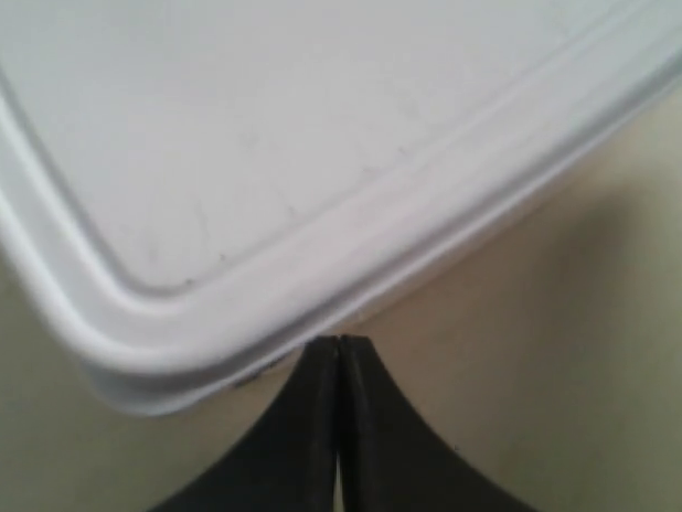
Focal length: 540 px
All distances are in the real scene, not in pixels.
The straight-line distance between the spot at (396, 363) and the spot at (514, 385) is 0.031 m.
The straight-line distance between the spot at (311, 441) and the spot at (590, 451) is 0.094 m.
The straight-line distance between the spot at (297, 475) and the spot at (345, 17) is 0.154 m.
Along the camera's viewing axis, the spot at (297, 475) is 0.068 m out.
